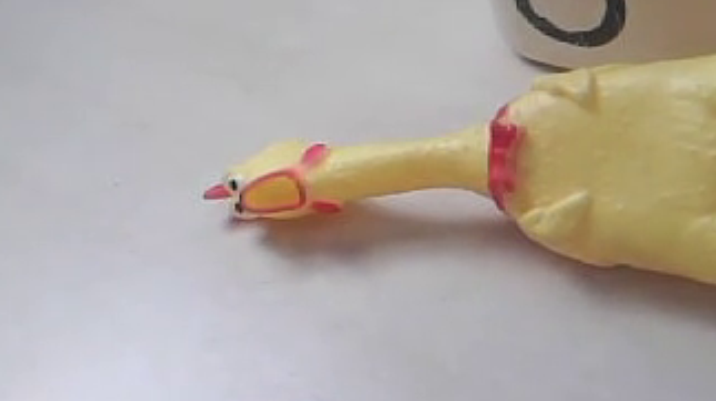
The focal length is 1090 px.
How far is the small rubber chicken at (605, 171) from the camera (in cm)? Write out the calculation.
True size ≈ 8.3 cm
Endpoints: (604, 263), (608, 66)
Size in pixels = √((608 − 604)² + (263 − 66)²) = 197 px
Distance from the camera = focal length × true size / size in pixels = 1090 × 8.3 / 197 = 45.9 cm
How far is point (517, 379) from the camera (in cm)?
43.5
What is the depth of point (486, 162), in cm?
47.8
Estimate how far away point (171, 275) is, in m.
0.54
